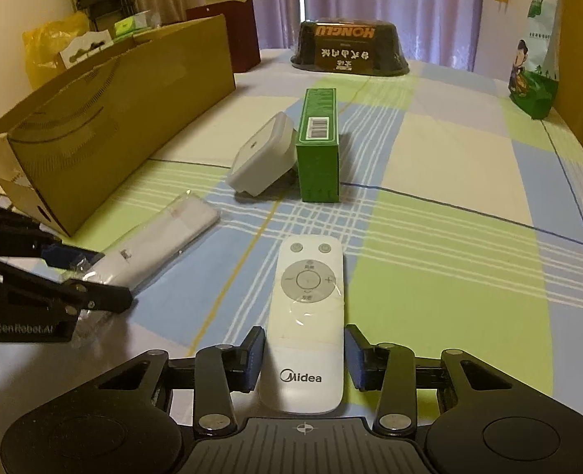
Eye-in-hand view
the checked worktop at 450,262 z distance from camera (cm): 19.6
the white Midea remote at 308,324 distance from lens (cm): 14.2
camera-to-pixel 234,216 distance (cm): 24.8
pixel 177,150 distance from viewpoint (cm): 33.8
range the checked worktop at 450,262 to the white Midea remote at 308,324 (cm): 11.9
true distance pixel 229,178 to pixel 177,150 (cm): 13.5
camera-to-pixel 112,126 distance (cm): 26.8
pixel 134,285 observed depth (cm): 19.9
